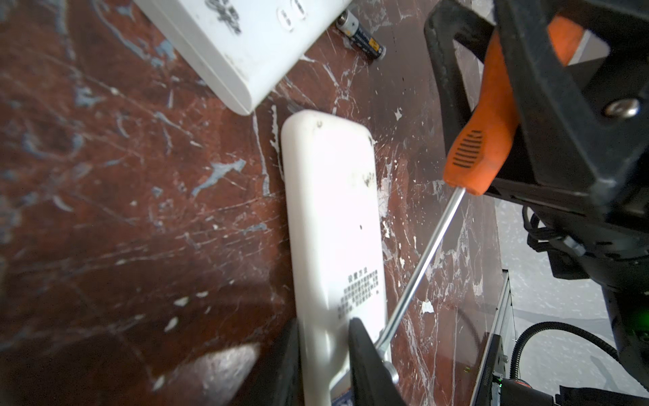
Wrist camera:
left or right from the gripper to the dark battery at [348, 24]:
right
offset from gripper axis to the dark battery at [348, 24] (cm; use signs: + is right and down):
[+1.7, -11.5]
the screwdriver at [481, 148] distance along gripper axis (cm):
3.6
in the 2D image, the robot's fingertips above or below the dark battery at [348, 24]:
below
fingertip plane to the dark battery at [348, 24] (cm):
10.0
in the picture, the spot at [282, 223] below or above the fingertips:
above
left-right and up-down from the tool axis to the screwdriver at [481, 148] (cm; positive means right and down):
[+7.0, -6.3]
